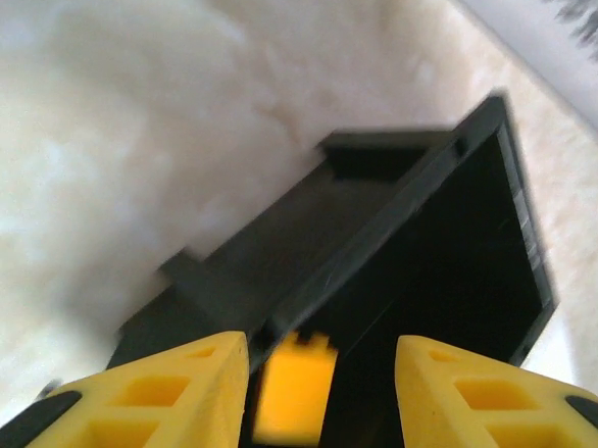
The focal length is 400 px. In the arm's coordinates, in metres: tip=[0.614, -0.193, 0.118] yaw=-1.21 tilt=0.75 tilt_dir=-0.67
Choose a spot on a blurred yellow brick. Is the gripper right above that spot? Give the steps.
Blurred yellow brick: pixel (296, 387)
Spot straight below the gripper: (293, 335)
Gap right in the picture ≈ 0.041 m
Gap up in the picture ≈ -0.055 m
Picture right, in the arm's axes = (cos(yaw), sin(yaw)) = (cos(-1.21), sin(-1.21)) = (0.353, -0.936)
Picture up, in the arm's axes = (-sin(yaw), cos(yaw)) = (0.936, 0.353)
Move = gap right × picture right + gap up × picture up = 0.041 × (0.353, -0.936) + (-0.055) × (0.936, 0.353) = (-0.037, -0.058) m
Target = tip + move = (0.614, -0.193) + (-0.037, -0.058) = (0.577, -0.251) m
Distance to move = √((-0.037)² + (-0.058)²) = 0.069 m
Lined up (within 0.02 m)? 0.069 ≥ 0.02, so no
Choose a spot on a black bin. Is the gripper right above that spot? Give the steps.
Black bin: pixel (439, 234)
Spot straight below the gripper: (293, 335)
Gap right in the picture ≈ 0.130 m
Gap up in the picture ≈ 0.007 m
Picture right, in the arm's axes = (cos(yaw), sin(yaw)) = (cos(-1.21), sin(-1.21)) = (0.353, -0.936)
Picture up, in the arm's axes = (-sin(yaw), cos(yaw)) = (0.936, 0.353)
Move = gap right × picture right + gap up × picture up = 0.130 × (0.353, -0.936) + 0.007 × (0.936, 0.353) = (0.052, -0.119) m
Target = tip + move = (0.614, -0.193) + (0.052, -0.119) = (0.666, -0.312) m
Distance to move = √(0.052² + (-0.119)²) = 0.130 m
Lined up (within 0.02 m)? 0.130 ≥ 0.02, so no
